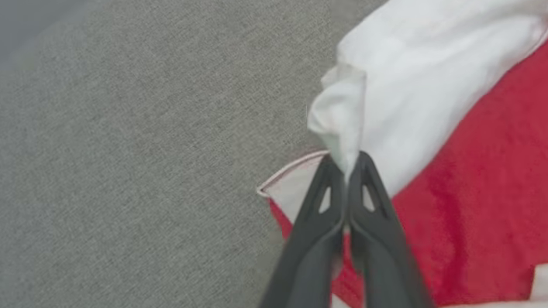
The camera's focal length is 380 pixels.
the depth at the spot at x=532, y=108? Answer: 7.1 inches
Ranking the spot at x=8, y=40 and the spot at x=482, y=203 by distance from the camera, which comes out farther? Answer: The spot at x=8, y=40
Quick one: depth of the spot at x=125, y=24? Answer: 10.8 inches
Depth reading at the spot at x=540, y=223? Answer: 6.6 inches
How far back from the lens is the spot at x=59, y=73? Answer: 10.9 inches
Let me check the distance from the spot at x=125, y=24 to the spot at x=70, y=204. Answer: 5.0 inches
